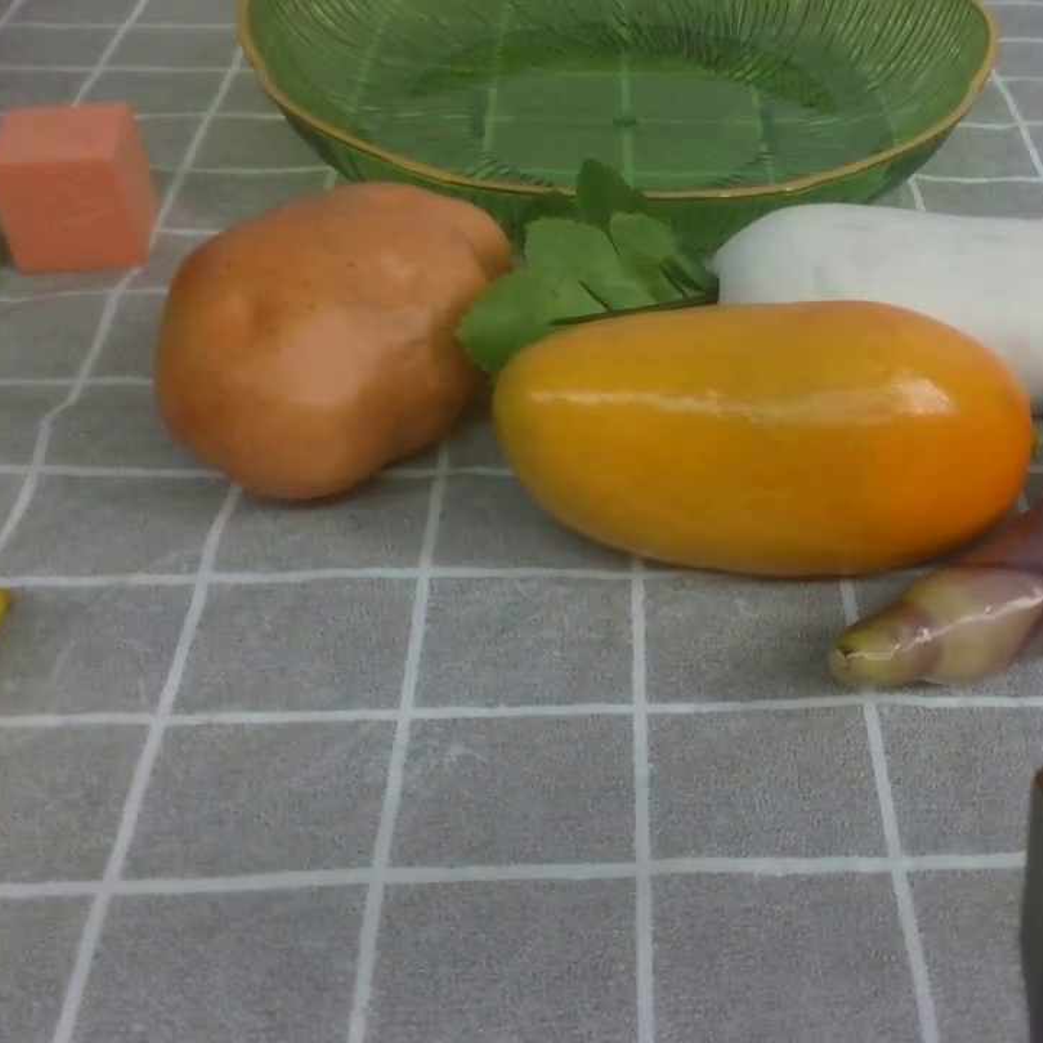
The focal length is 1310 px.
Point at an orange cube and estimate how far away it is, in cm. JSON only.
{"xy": [67, 176], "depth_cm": 36.7}
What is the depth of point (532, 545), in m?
0.308
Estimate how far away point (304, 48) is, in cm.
43.7
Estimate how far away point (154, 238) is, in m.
0.400
